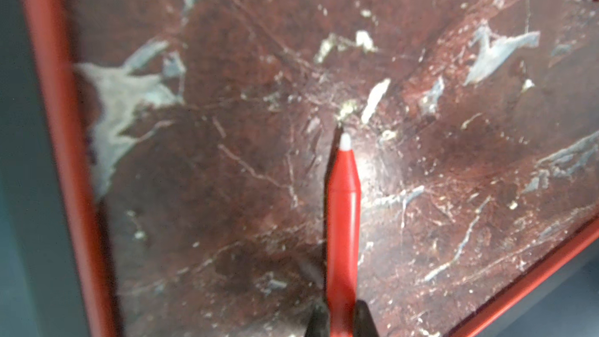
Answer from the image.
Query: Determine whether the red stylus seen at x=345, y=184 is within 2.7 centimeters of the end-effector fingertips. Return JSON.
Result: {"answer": false}
